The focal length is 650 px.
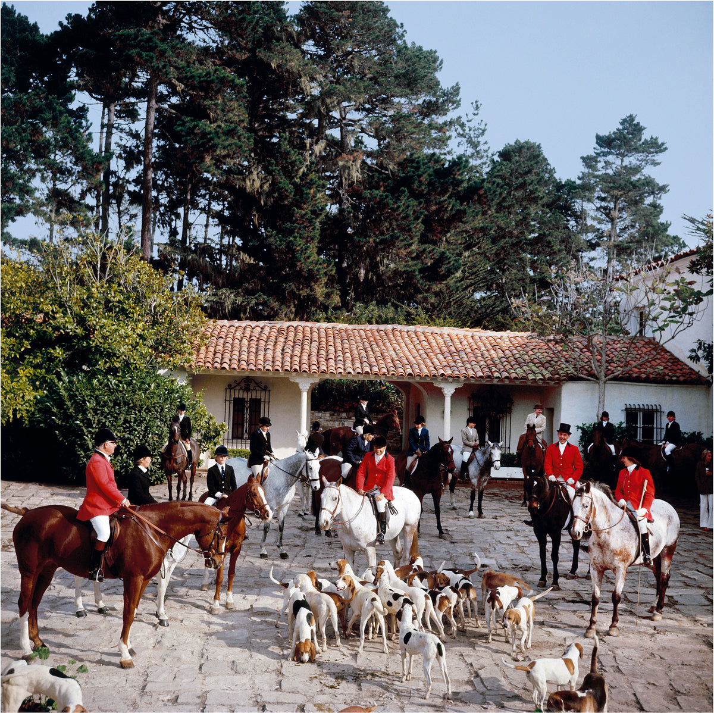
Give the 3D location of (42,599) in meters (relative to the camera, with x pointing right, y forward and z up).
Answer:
(-3.95, 8.12, -3.05)

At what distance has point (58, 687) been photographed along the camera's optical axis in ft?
15.6

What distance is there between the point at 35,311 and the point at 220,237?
12.6m

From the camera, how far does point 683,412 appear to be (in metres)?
20.1

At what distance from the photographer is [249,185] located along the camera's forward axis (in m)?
26.8

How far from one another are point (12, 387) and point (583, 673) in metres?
14.0

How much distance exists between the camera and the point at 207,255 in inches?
1104

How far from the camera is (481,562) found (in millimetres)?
10055

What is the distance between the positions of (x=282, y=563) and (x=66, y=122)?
23.1m

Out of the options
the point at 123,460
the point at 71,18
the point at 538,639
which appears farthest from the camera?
the point at 71,18

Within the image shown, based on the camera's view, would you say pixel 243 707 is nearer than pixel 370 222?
Yes

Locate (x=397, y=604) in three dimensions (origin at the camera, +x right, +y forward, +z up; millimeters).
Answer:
(434, 6883, -2640)

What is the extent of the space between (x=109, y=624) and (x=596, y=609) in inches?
220

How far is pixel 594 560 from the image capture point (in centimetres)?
752

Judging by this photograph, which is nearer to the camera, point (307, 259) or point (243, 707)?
point (243, 707)

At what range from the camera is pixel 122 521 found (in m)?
6.52

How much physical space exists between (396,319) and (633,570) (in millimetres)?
19139

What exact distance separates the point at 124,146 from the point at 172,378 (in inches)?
638

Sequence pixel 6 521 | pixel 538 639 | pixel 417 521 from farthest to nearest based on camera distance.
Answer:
1. pixel 6 521
2. pixel 417 521
3. pixel 538 639

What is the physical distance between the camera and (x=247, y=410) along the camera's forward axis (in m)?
20.7

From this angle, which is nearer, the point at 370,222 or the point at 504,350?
the point at 504,350

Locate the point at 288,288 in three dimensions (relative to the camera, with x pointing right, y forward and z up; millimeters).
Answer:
(-2881, 27078, 2856)

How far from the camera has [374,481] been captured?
9.08 m
